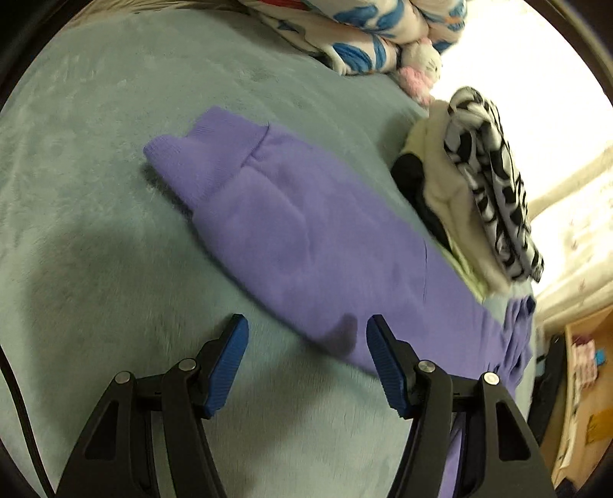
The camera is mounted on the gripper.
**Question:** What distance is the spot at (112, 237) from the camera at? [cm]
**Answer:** 8.7 centimetres from the camera.

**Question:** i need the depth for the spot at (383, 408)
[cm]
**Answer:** 14.0 centimetres from the camera.

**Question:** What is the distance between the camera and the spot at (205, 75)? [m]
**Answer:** Approximately 0.155 metres.

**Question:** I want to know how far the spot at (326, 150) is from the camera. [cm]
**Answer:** That's 20.1 centimetres.

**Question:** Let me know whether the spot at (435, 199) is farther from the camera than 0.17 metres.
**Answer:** Yes

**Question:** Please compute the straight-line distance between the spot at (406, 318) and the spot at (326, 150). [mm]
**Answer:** That's roughly 164 millimetres.

